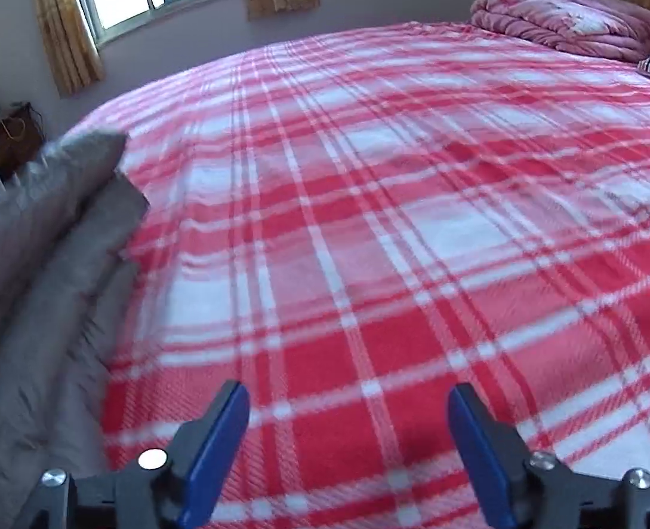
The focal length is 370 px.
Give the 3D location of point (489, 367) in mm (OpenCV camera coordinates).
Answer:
(71, 43, 141)

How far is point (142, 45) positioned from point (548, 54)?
2.06m

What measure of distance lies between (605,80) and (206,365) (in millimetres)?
763

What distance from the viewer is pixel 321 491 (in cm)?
11.7

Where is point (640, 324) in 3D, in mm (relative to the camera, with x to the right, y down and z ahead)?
(158, 26, 131)

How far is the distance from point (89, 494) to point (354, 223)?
0.21 m

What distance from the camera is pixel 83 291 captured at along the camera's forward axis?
0.18 meters

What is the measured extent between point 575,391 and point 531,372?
2.3 cm

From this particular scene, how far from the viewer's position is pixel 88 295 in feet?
0.62

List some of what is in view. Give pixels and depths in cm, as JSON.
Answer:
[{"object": "folded pink quilt", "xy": [570, 20], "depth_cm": 63.0}]

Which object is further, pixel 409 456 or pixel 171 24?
pixel 171 24

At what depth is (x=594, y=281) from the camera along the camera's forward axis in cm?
15.9

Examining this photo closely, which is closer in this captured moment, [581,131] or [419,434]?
[419,434]

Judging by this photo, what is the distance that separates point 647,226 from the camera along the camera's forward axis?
0.574 feet

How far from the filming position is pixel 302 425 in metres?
0.14

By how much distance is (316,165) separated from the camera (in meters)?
0.32

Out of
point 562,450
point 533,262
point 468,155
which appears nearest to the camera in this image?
point 562,450

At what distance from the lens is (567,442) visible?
107mm
